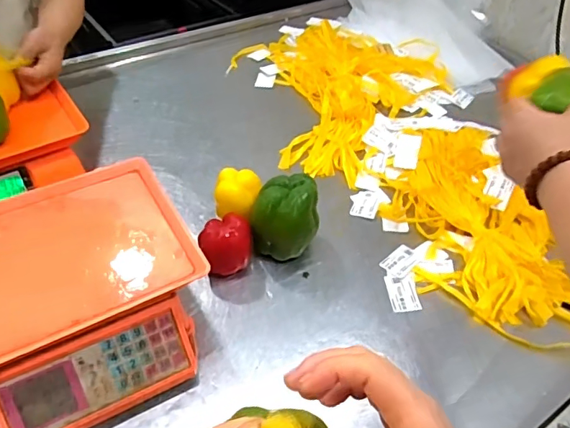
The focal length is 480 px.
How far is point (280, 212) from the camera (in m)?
0.67
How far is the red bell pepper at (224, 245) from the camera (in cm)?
68.8
